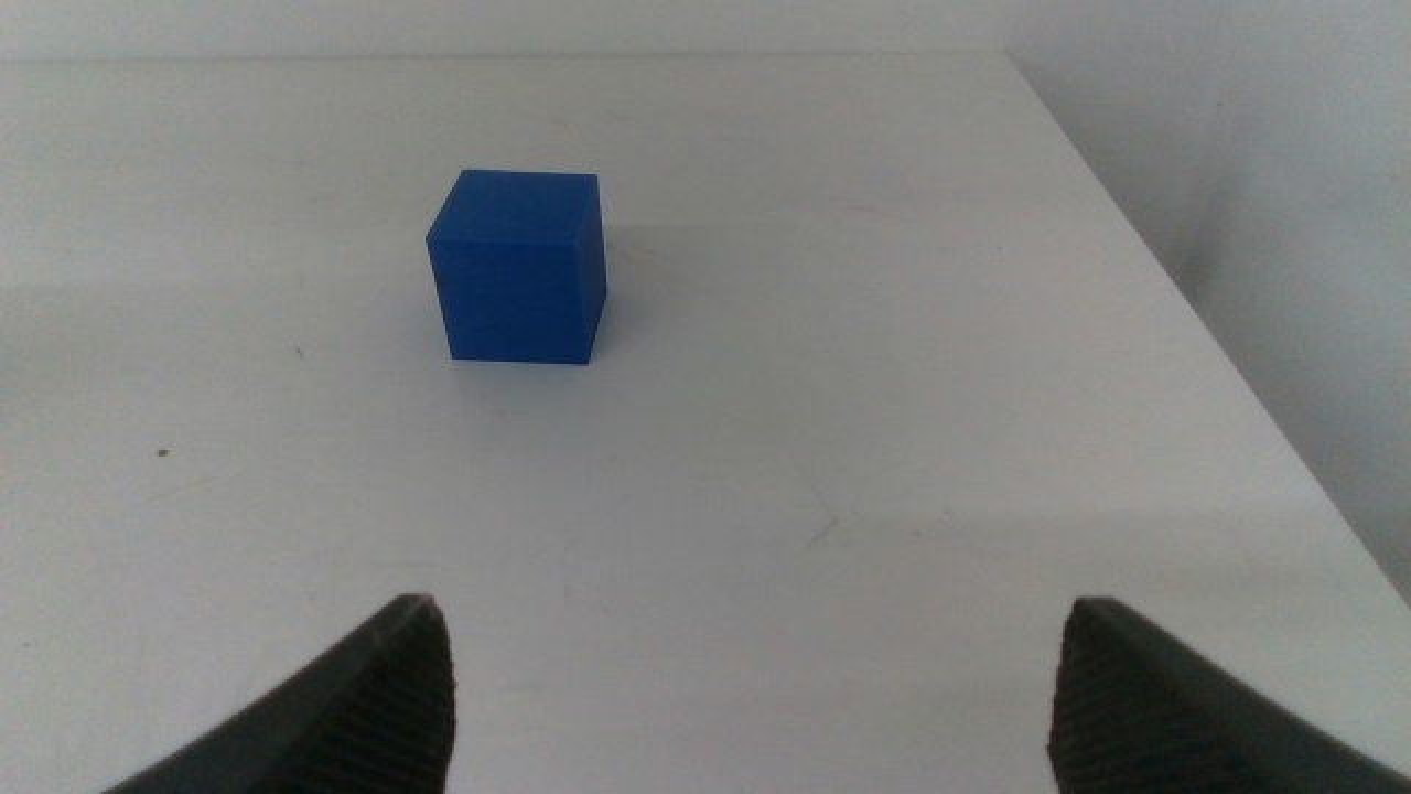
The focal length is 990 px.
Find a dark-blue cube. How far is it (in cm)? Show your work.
Location: (516, 230)
Edges: (515, 173), (515, 360)
Size in pixels = 360 - 173 = 187 px
True size ≈ 6.9 cm
Distance from the camera = focal length * true size / size in pixels = 990 * 6.9 / 187 = 36.5 cm
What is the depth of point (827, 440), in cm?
33.6
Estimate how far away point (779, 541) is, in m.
0.300
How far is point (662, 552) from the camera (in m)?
0.298
